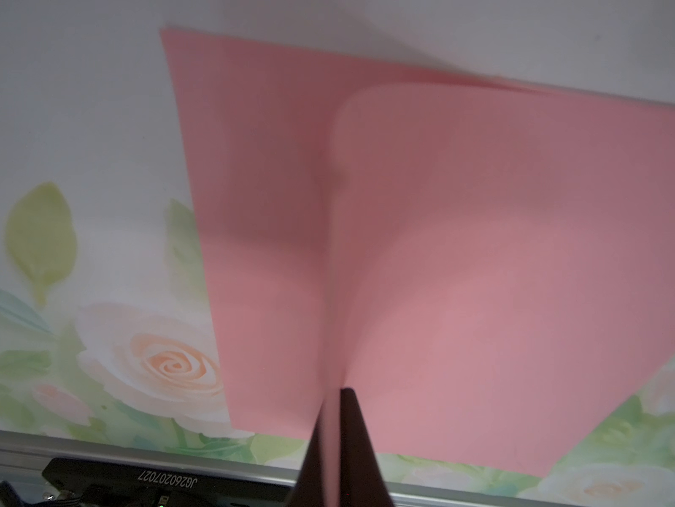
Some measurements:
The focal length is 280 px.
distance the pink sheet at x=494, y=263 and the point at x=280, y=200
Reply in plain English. Approximately 7.5 cm.
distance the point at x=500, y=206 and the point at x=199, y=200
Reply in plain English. Approximately 9.7 cm.
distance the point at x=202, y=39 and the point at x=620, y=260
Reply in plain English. Approximately 13.9 cm.
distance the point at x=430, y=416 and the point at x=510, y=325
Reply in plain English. Approximately 6.8 cm.
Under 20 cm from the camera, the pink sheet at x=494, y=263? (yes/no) Yes
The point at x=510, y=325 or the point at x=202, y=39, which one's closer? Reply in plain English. the point at x=202, y=39
